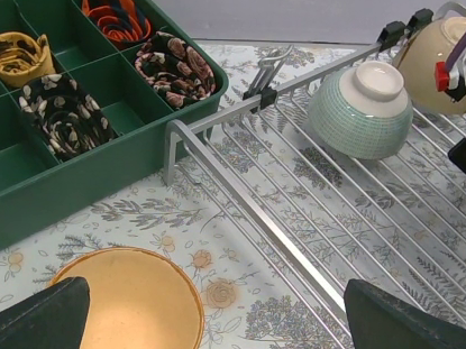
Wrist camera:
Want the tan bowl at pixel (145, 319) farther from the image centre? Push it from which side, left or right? right
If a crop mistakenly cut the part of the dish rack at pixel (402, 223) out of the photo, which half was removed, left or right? right
